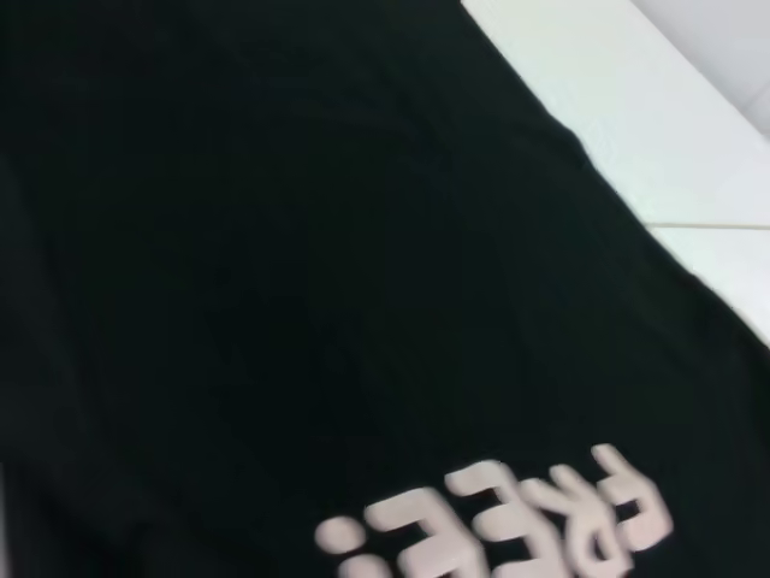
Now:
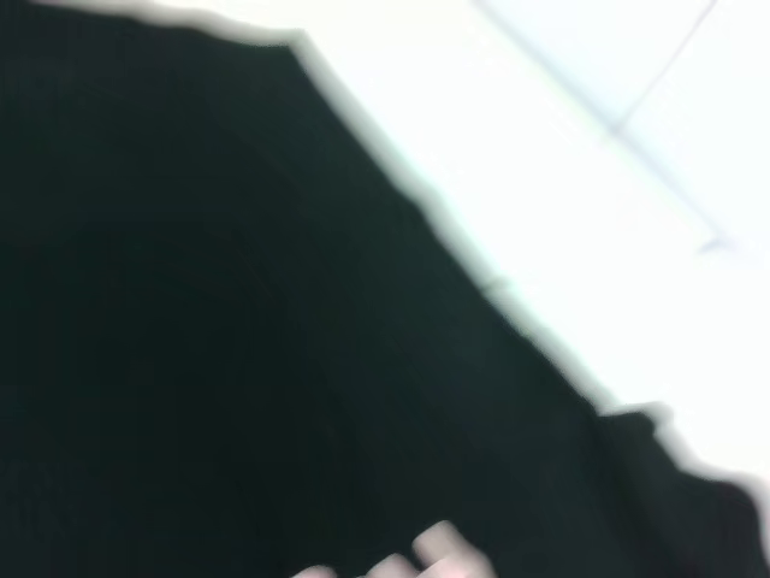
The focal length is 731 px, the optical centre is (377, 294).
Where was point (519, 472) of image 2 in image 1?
[660, 411]
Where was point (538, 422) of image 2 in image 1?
[681, 365]
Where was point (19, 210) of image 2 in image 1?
[196, 88]
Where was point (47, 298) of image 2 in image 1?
[222, 174]
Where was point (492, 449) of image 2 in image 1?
[634, 384]
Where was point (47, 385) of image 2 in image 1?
[223, 256]
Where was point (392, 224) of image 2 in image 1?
[541, 149]
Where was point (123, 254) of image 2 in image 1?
[288, 143]
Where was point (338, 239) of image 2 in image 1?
[488, 156]
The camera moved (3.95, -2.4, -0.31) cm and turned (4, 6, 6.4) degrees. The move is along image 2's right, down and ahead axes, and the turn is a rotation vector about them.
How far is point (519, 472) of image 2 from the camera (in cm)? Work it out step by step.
Same point in image 1: (660, 411)
Lens distortion: small
Without the rotation = (660, 411) rotated by (-4, -6, -6.4) degrees = (592, 431)
Parallax in x = 592 - 519 = 73 px
Pixels from centre = 592 - 377 = 215 px
Depth = (focal length · move right - pixels from centre · move ahead) / parallax = (731 · 3.95 - 215 · (-0.31)) / 73 = (2887.45 - (-66.65)) / 73 = 2954.1 / 73 = 40.5 cm
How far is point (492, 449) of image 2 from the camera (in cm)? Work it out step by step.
Same point in image 1: (634, 384)
Lens distortion: small
Without the rotation = (634, 384) rotated by (-4, -6, -6.4) degrees = (564, 408)
Parallax in x = 564 - 492 = 72 px
Pixels from centre = 564 - 377 = 187 px
Depth = (focal length · move right - pixels from centre · move ahead) / parallax = (731 · 3.95 - 187 · (-0.31)) / 72 = (2887.45 - (-57.97)) / 72 = 2945.42 / 72 = 40.9 cm
